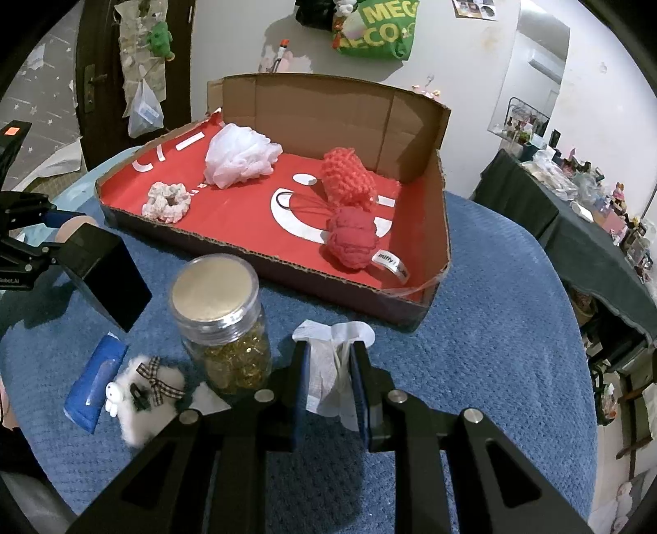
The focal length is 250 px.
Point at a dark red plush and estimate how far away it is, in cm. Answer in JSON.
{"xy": [352, 242], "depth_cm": 19.4}
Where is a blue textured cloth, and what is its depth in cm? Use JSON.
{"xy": [498, 344], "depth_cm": 18.2}
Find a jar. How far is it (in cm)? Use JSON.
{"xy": [213, 297], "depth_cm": 9.1}
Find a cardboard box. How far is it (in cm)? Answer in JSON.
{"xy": [311, 113], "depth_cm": 30.8}
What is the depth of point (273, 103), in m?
0.31
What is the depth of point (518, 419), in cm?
13.4
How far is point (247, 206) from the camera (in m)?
0.25
